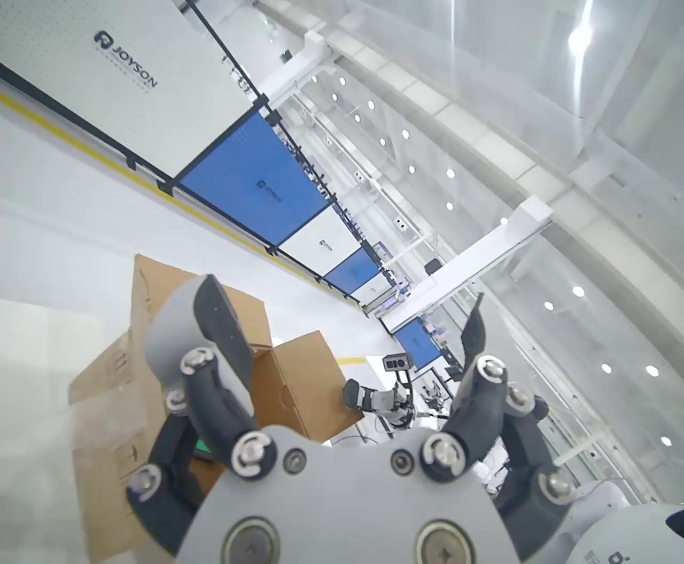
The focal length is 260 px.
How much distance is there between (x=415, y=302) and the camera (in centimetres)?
705.8

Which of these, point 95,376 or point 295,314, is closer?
point 95,376

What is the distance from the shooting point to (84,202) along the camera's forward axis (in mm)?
1345

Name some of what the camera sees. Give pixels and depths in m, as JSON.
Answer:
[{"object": "box", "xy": [288, 374], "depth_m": 0.541}]

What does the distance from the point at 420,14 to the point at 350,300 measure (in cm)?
684.2

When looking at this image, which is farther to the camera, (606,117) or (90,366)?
(606,117)

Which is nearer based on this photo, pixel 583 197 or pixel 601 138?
pixel 601 138

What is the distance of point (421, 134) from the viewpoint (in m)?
7.236

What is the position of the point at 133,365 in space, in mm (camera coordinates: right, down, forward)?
(-266, 102, 302)

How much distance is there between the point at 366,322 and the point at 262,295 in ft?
12.570

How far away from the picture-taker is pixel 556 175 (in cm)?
568.4

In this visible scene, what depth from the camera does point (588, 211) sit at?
5500 mm

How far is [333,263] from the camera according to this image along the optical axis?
14.691 feet

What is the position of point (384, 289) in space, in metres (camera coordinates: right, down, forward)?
(0.915, 0.187, 6.480)

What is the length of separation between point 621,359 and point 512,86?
731.3cm

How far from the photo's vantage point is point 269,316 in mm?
2386

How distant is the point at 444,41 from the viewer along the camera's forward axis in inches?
217.36

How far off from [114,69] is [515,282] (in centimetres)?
891.9
